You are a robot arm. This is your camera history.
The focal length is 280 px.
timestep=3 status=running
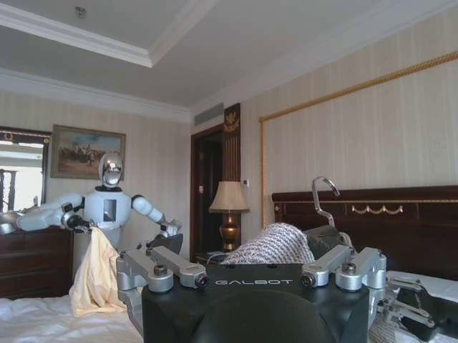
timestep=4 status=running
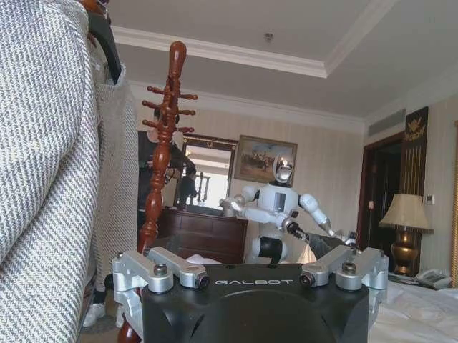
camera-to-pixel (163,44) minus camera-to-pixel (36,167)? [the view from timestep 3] -42 cm
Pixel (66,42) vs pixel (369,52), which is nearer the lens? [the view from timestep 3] pixel (369,52)
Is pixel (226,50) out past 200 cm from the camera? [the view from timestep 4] yes
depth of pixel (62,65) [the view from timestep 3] 288 cm
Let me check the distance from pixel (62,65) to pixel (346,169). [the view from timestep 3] 293 cm
